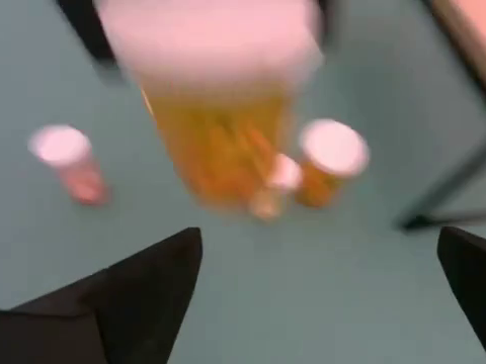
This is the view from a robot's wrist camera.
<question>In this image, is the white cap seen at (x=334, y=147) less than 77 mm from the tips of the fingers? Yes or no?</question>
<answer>no</answer>
